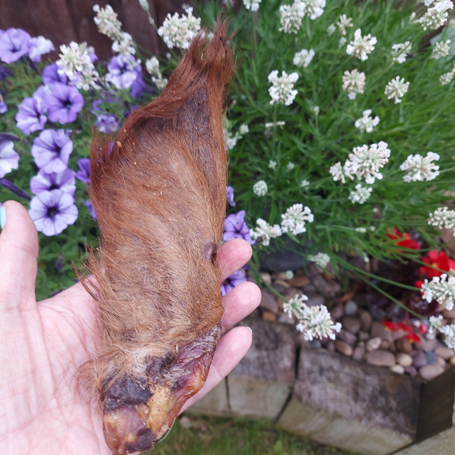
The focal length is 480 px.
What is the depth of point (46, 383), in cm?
42.0
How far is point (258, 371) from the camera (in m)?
0.561
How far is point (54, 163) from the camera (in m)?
0.462
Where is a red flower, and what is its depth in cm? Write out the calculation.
Location: (403, 240)
Opposite edges: (387, 233), (420, 248)
Size in pixels = sqrt((420 - 387)^2 + (248 - 233)^2) = 36 px
Real size ≈ 4.3 cm
Distance = focal length * real size / size in pixels = 480 * 4.3 / 36 = 57.3 cm
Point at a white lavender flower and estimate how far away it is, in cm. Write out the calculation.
Location: (77, 65)
Opposite edges: (64, 44), (91, 87)
Size in pixels = sqrt((91 - 64)^2 + (87 - 44)^2) = 51 px
Real size ≈ 4.9 cm
Distance = focal length * real size / size in pixels = 480 * 4.9 / 51 = 46.1 cm
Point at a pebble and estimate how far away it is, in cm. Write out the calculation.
Location: (380, 358)
Opposite edges: (365, 356), (394, 360)
Size in pixels = sqrt((394 - 365)^2 + (360 - 356)^2) = 29 px
Real size ≈ 3.8 cm
Distance = focal length * real size / size in pixels = 480 * 3.8 / 29 = 62.9 cm
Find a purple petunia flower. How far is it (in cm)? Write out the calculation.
Location: (53, 211)
Opposite edges: (30, 215), (76, 207)
Size in pixels = sqrt((76 - 30)^2 + (215 - 207)^2) = 47 px
Real size ≈ 4.5 cm
Distance = focal length * real size / size in pixels = 480 * 4.5 / 47 = 46.0 cm
